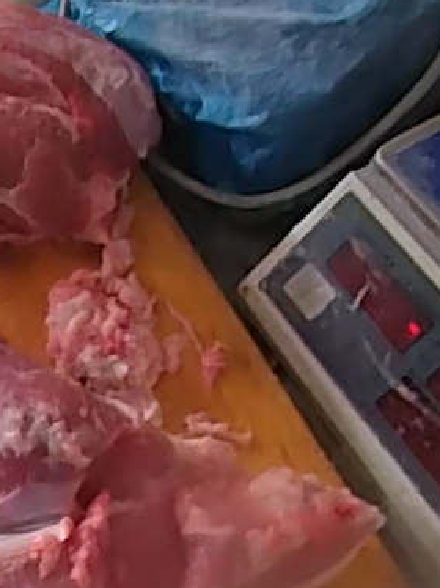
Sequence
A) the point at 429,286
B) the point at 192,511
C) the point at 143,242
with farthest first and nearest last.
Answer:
the point at 143,242, the point at 429,286, the point at 192,511

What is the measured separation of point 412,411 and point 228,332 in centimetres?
10.9

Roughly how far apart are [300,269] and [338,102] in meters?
0.098

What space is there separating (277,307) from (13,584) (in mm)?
254

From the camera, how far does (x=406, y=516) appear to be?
52.6cm

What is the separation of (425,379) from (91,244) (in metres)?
0.206

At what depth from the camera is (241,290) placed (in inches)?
23.08

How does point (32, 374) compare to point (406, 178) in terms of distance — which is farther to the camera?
point (406, 178)

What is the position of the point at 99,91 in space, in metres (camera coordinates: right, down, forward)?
(-0.072, -0.122, 0.568)

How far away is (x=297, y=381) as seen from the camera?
576mm

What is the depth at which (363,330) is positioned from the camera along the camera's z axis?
54.7 cm

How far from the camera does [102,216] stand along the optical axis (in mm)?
560

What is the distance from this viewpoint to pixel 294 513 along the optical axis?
0.445m

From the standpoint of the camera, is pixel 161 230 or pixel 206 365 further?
pixel 161 230

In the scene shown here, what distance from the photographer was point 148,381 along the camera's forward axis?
1.734ft

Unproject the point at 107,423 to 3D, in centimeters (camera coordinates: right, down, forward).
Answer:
(-5.3, 6.0, 44.2)

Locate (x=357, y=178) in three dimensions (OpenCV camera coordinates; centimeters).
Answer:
(7.7, -6.6, 55.2)

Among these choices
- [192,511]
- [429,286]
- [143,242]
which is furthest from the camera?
[143,242]

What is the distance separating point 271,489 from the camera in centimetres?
46.1

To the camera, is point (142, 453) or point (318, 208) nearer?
point (142, 453)

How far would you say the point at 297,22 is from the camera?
55.8 cm

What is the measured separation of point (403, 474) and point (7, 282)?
248mm

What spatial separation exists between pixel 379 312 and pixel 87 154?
18.6 cm
